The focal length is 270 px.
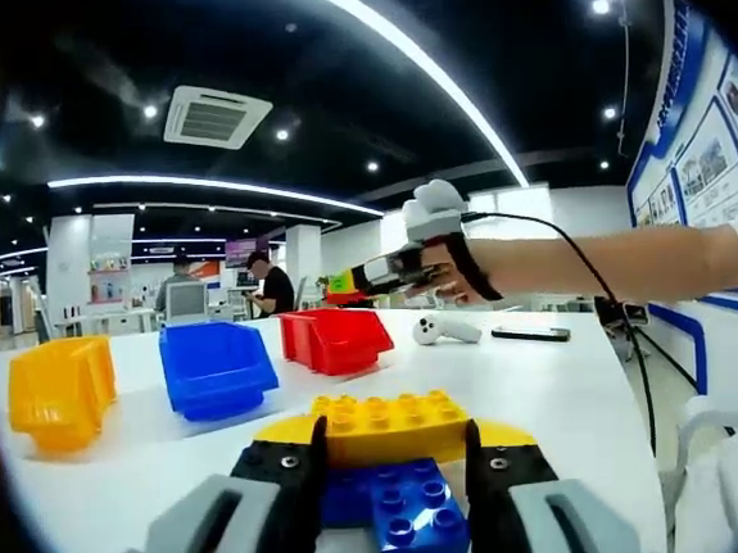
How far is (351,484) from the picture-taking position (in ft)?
0.289

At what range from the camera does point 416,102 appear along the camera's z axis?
243.8 cm

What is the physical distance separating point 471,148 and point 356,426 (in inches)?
159.60

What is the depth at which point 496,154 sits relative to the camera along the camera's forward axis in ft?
11.494

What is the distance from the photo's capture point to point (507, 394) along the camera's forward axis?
236 millimetres

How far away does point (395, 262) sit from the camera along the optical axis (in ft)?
1.002

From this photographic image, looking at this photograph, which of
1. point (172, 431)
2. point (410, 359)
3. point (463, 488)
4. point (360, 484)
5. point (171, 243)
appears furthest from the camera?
point (171, 243)

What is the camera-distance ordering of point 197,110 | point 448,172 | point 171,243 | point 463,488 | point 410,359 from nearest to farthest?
point 463,488
point 410,359
point 197,110
point 448,172
point 171,243

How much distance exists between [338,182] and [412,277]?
4.492 metres

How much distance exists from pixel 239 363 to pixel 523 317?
0.746m

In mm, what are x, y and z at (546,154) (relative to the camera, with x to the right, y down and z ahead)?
(2481, -1813, 2992)

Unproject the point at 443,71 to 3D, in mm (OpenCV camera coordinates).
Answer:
(550, -1655, 1644)

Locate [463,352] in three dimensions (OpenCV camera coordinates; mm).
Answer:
(157, 125, 419)

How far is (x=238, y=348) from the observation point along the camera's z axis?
311mm

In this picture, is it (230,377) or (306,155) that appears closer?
(230,377)

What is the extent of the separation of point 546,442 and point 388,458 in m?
0.134

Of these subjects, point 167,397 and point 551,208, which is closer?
point 167,397

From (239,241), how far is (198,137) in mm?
1452

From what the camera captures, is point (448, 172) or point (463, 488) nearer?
point (463, 488)

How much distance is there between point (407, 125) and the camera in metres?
2.888

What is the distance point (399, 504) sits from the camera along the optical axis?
7.2 centimetres

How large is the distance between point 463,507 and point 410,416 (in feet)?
0.218

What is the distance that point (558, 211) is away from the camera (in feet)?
11.792
